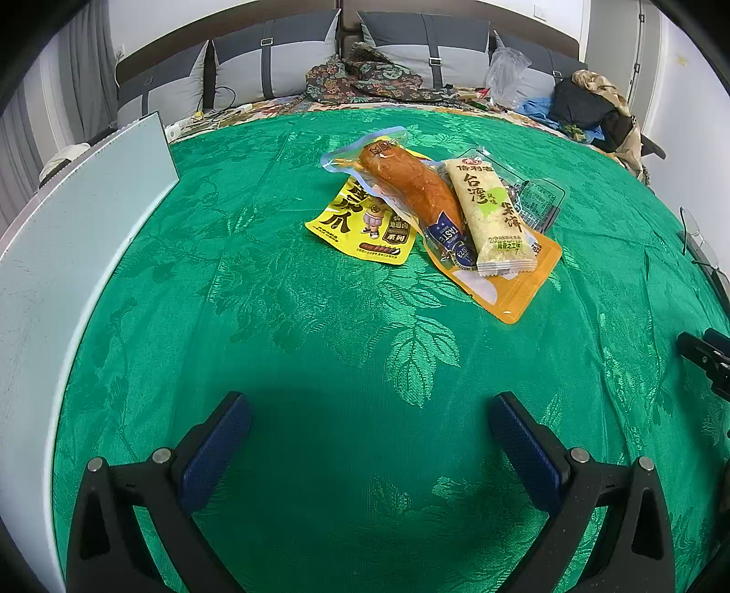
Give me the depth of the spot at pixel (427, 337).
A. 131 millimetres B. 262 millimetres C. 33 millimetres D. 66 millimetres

A. 131 millimetres

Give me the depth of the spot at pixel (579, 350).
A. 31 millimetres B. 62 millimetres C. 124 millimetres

C. 124 millimetres

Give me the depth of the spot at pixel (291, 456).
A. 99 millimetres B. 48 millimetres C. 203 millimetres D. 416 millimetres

A. 99 millimetres

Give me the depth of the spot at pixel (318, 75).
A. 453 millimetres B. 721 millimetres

B. 721 millimetres

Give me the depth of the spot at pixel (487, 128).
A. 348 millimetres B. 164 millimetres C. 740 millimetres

A. 348 millimetres

